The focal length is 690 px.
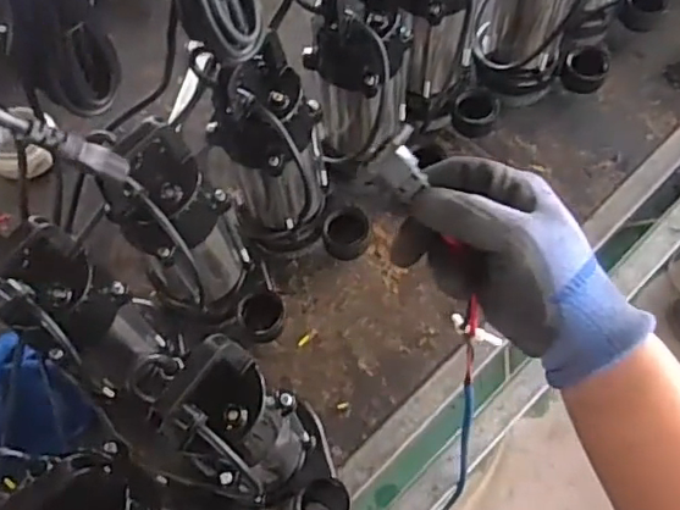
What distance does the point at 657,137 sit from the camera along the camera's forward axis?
2.991ft

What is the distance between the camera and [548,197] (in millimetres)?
396

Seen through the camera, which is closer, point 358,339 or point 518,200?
point 518,200

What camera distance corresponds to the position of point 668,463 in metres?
0.38

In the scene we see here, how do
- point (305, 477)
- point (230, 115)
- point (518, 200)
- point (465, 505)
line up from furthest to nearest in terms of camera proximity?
1. point (465, 505)
2. point (305, 477)
3. point (230, 115)
4. point (518, 200)

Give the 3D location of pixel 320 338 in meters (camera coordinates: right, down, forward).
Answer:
(-0.023, 0.098, 0.811)

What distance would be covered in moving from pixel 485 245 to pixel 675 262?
146.0cm

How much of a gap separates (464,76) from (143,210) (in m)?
0.48

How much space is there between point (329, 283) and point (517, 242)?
48.3 centimetres

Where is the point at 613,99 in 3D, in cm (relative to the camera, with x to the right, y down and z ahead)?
(37.4, -21.3, 94.6)

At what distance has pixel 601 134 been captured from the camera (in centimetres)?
90.7

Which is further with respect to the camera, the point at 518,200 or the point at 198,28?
the point at 198,28

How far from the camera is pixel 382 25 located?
0.67 meters

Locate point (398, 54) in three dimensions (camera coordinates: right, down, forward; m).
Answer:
(0.059, -0.203, 0.699)

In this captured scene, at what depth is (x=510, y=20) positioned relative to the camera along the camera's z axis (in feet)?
2.76

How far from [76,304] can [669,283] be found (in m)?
1.47

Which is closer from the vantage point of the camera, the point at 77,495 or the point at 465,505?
the point at 77,495

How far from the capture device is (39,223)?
531 millimetres

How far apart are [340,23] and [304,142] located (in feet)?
0.37

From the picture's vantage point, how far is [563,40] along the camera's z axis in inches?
35.73

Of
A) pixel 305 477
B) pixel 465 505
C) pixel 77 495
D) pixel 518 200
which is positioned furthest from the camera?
pixel 465 505

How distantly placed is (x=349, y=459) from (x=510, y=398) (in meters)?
0.19

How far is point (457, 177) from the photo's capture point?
404mm
